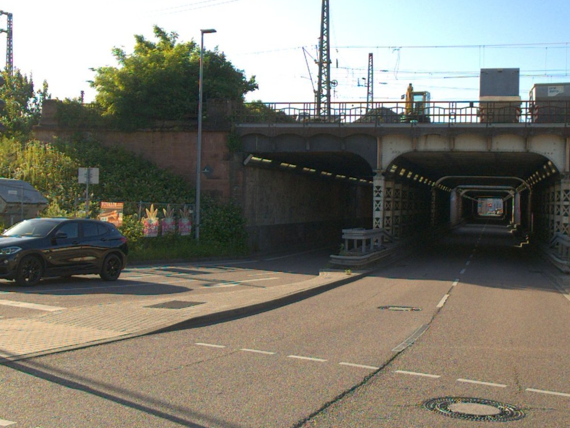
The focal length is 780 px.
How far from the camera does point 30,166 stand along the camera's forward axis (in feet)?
115

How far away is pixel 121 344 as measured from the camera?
9.66 m

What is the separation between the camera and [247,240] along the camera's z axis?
3444 centimetres

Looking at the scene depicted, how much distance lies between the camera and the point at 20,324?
36.6ft

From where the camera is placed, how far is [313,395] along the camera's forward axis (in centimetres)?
702

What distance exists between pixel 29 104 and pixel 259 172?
86.7 feet

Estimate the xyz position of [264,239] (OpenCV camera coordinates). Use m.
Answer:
(-1.01, 1.19, 38.06)

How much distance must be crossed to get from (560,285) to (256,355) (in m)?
15.8

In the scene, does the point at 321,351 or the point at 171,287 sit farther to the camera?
the point at 171,287

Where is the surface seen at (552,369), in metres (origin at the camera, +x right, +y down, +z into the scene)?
(3.01, 1.67, 8.70)

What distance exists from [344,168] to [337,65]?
23.2m

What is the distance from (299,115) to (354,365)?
32.0 m

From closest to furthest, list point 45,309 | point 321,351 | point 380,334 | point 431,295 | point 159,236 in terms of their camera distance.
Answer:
point 321,351 → point 380,334 → point 45,309 → point 431,295 → point 159,236

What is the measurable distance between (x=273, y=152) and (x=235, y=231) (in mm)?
3999

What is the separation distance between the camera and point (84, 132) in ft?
121

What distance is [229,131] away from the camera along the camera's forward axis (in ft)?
115

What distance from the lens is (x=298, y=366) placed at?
8443 millimetres

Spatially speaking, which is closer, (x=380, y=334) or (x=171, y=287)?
(x=380, y=334)

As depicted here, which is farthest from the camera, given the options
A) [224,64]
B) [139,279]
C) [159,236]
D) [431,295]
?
[224,64]

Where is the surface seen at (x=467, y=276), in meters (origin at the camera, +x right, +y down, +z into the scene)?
(5.88, 1.91, 24.98)

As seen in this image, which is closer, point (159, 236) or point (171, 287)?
point (171, 287)

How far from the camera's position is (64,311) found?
1232cm

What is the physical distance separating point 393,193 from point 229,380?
3356cm
